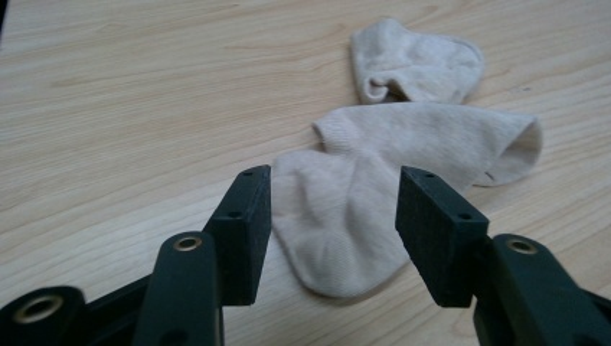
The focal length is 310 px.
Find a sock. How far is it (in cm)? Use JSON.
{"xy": [412, 67], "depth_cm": 19.6}
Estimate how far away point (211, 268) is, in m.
0.060
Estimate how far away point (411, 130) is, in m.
0.168
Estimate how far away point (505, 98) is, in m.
0.213
